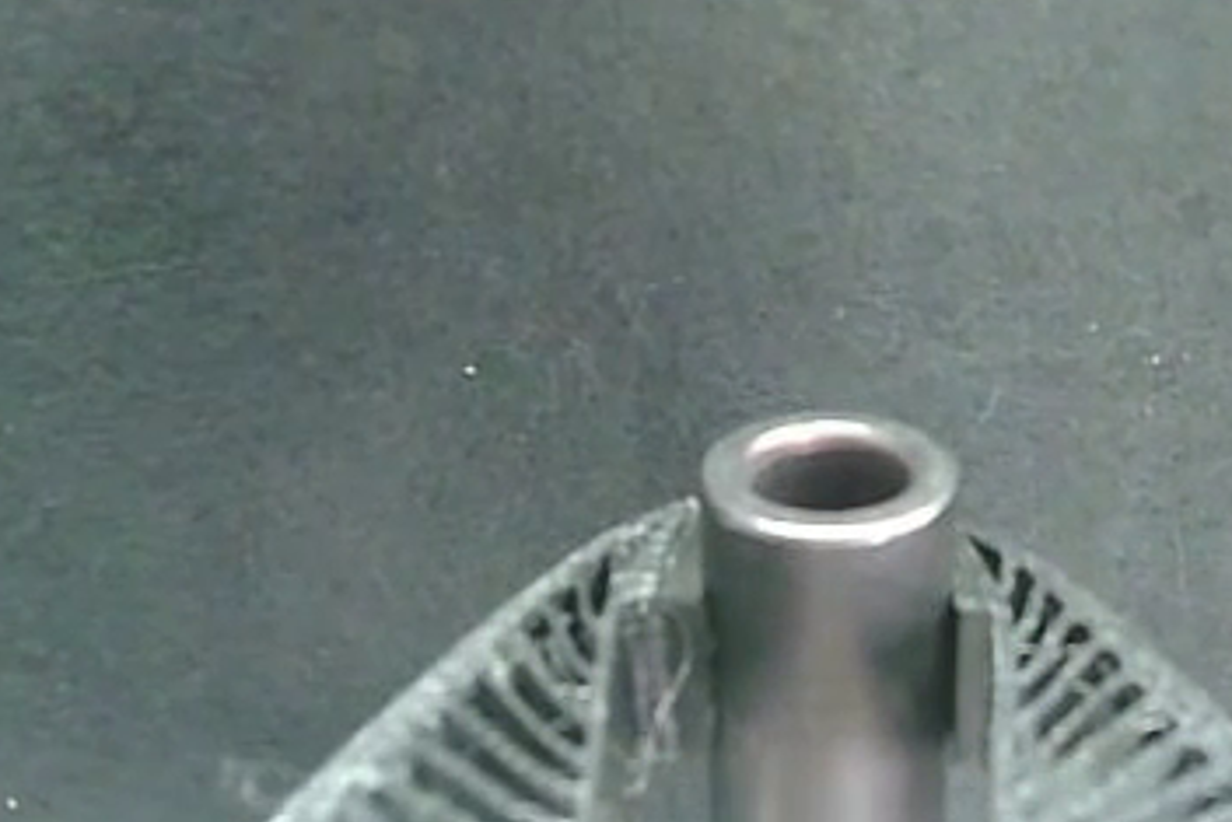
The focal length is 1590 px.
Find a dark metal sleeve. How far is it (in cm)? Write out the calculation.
Pixel: (827, 673)
Endpoints: (712, 676), (957, 676)
Apparent span = 957 - 712 = 245 px
Real span ~ 1.9 cm
Depth = focal length * real span / apparent span = 1590 * 1.9 / 245 = 12.3 cm
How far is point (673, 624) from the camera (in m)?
0.12
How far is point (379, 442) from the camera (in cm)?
23.6
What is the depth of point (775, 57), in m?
0.25
